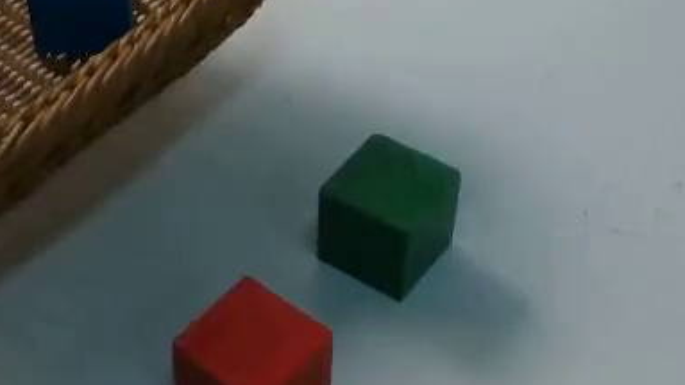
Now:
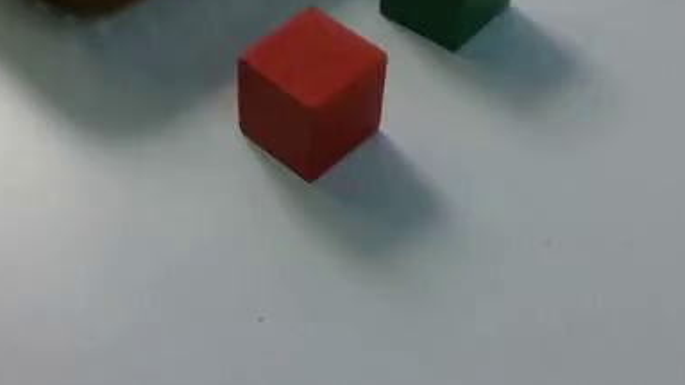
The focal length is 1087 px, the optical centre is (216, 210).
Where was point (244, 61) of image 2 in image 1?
[179, 348]
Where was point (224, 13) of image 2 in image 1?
[153, 264]
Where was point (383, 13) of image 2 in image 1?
[320, 258]
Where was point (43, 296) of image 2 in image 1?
out of view
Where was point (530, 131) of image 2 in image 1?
out of view
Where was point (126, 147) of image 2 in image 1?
out of view
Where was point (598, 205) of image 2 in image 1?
out of view
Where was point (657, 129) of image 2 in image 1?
out of view
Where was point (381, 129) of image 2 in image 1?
out of view
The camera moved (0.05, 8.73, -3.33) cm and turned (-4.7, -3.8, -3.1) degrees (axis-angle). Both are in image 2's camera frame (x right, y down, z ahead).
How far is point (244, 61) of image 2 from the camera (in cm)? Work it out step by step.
Match in image 1: (179, 348)
Lens distortion: small
Without the rotation = (179, 348) rotated by (4.7, 3.8, 3.1) degrees = (246, 258)
Parallax in y = 258 - 61 = 197 px
Pixels from centre = 258 - 210 = 48 px
Depth = (focal length * move down - pixels from centre * move ahead) / parallax = (1087 * 8.73 - 48 * (-3.33)) / 197 = (9489.51 - (-159.84)) / 197 = 9649.35 / 197 = 49.0 cm
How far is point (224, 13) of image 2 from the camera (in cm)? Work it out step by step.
Match in image 1: (153, 264)
Lens distortion: small
Without the rotation = (153, 264) rotated by (4.7, 3.8, 3.1) degrees = (225, 173)
Parallax in y = 173 - 13 = 160 px
Pixels from centre = 173 - 210 = -37 px
Depth = (focal length * move down - pixels from centre * move ahead) / parallax = (1087 * 8.73 - (-37) * (-3.33)) / 160 = (9489.51 - 123.21) / 160 = 9366.3 / 160 = 58.5 cm
